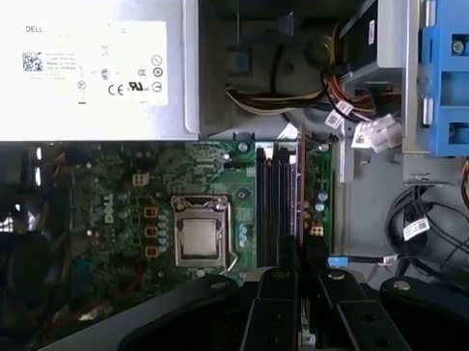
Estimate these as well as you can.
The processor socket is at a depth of 0.343 m.
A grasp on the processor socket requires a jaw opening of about 0.048 m.
